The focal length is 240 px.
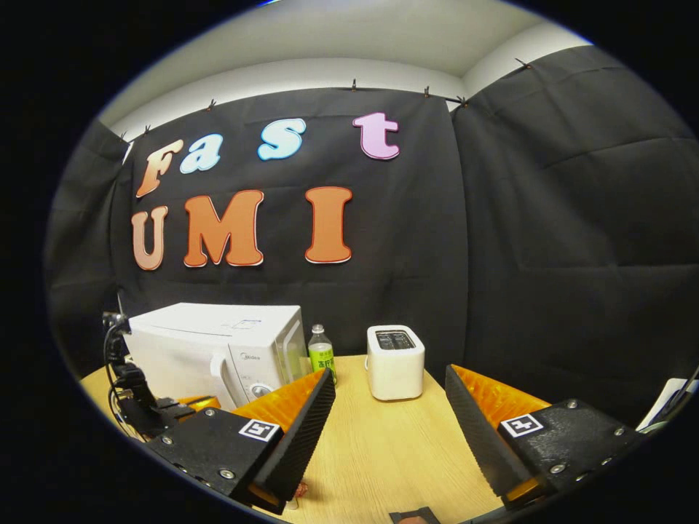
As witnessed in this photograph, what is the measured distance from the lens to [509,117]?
63.2 cm

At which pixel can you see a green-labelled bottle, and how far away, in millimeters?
(319,353), 541 millimeters

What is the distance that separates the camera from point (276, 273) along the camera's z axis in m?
0.841

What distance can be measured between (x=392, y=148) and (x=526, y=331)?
3.200 feet

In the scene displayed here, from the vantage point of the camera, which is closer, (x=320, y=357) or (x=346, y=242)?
(x=320, y=357)

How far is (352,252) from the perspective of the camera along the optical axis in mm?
871

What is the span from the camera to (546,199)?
54.0cm

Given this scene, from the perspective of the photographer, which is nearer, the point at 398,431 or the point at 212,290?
the point at 398,431

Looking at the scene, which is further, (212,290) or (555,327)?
(212,290)

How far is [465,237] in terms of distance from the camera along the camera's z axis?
0.878 m

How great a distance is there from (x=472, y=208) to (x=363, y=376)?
0.871 m

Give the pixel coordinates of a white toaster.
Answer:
[395,362]

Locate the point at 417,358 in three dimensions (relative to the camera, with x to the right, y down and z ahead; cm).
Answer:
(14.3, 24.1, 45.6)

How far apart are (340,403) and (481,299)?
0.693m

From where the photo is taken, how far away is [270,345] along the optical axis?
0.352 m

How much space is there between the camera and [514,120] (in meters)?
0.609

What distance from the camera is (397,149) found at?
0.890m

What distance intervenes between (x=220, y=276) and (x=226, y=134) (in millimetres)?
724

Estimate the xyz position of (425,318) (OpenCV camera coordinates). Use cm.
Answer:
(29.5, 25.4, 85.9)
